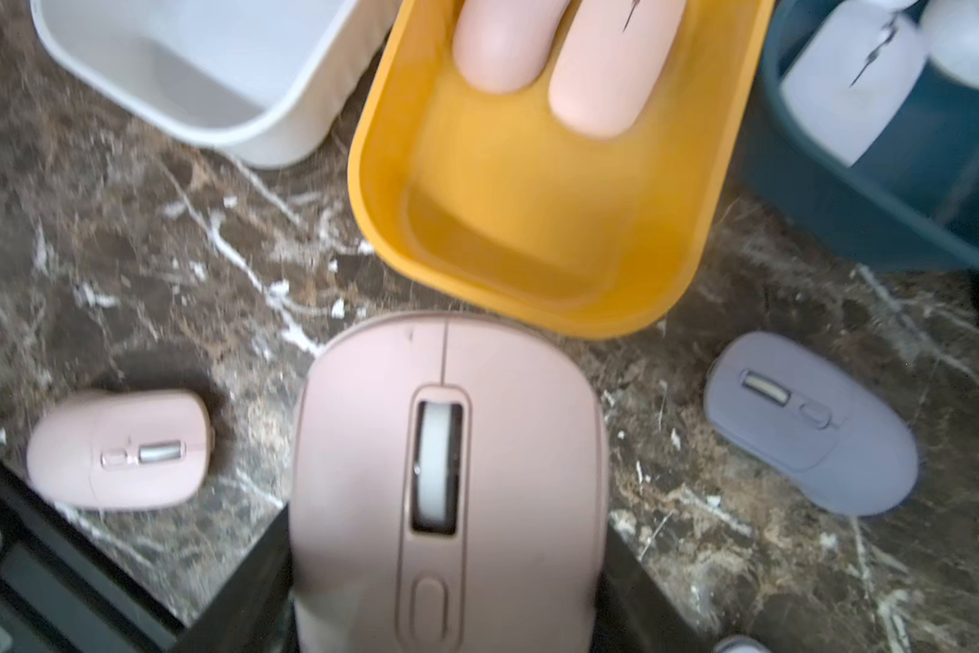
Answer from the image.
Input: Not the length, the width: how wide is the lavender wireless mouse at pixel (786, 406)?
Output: 5.5 cm
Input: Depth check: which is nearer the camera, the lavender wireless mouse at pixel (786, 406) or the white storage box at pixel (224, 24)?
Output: the lavender wireless mouse
